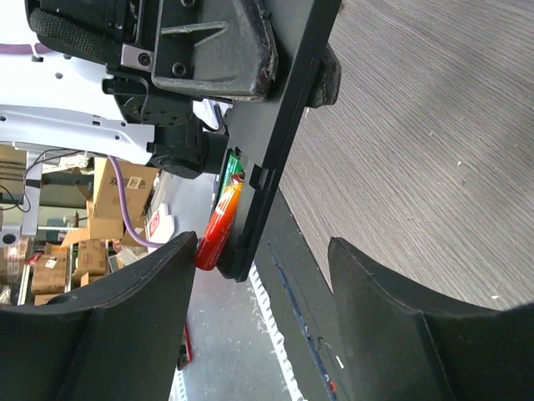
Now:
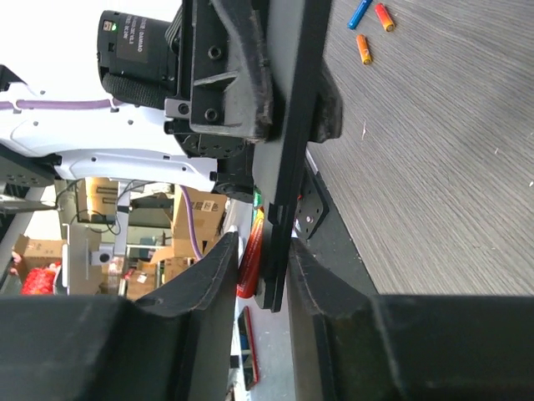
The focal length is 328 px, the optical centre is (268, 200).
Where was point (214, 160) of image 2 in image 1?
[152, 130]
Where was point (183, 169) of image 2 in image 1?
[117, 137]
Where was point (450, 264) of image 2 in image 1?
[386, 235]
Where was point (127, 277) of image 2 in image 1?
[32, 263]
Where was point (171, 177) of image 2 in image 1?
[101, 146]
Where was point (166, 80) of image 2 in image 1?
[113, 28]
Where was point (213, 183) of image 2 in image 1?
[149, 155]
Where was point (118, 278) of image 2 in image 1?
[21, 264]
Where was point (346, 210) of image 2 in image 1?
[287, 187]
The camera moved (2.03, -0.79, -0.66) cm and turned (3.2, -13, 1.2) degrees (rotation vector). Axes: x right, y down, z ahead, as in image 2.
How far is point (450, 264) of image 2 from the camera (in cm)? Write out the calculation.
Match in image 1: (386, 235)
Lens distortion: small
Corrected for the turn = (386, 235) rotated by (-3.2, 13, -1.2) degrees = (482, 255)
Parallax in x = 482 - 450 = 32 px
Pixels from centre = 482 - 268 = 214 px
Depth = (focal length * move right - pixels from centre * move ahead) / parallax = (328 * 2.03 - 214 * (-0.66)) / 32 = (665.84 - (-141.24)) / 32 = 807.08 / 32 = 25.2 cm
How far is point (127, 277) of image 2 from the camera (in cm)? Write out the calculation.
Match in image 1: (32, 263)
Lens distortion: small
Corrected for the turn = (32, 263) rotated by (-3.2, 13, -1.2) degrees = (130, 277)
Parallax in x = 130 - 127 = 3 px, too small to triangulate
Depth by eye: about 358.8 cm
